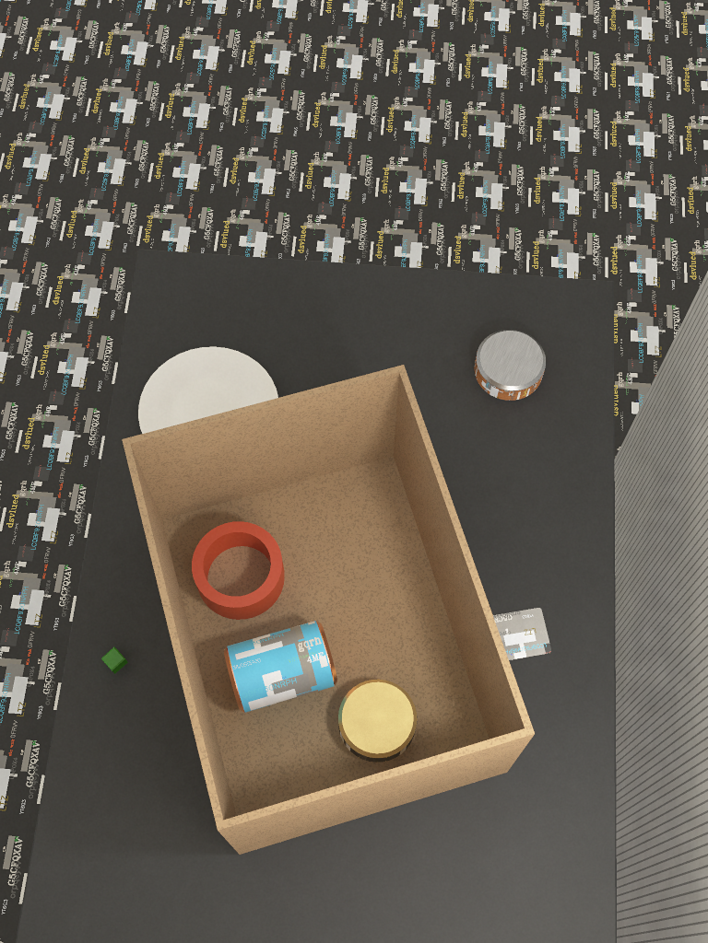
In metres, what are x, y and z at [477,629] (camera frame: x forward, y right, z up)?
(1.211, 0.124, -0.159)

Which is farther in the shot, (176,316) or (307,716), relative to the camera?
(176,316)

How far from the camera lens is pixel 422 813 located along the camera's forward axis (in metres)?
1.291

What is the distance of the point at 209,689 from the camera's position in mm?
1341

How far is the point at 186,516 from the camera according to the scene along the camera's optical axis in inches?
55.96

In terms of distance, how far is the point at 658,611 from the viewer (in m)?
1.667

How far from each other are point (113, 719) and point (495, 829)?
0.433m

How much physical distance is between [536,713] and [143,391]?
0.603m

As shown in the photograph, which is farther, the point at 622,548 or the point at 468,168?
the point at 468,168

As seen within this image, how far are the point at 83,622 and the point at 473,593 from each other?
0.472 meters

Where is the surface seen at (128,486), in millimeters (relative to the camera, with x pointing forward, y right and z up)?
(1439, -270, -18)

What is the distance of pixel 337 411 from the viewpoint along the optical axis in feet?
4.243

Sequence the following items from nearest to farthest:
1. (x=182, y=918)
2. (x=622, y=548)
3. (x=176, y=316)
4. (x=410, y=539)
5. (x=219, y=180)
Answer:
(x=182, y=918) → (x=410, y=539) → (x=176, y=316) → (x=622, y=548) → (x=219, y=180)

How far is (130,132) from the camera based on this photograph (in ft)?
8.751

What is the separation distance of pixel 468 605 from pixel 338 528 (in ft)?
0.808

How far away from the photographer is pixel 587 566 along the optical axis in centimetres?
139.9

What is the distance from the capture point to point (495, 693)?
47.52 inches
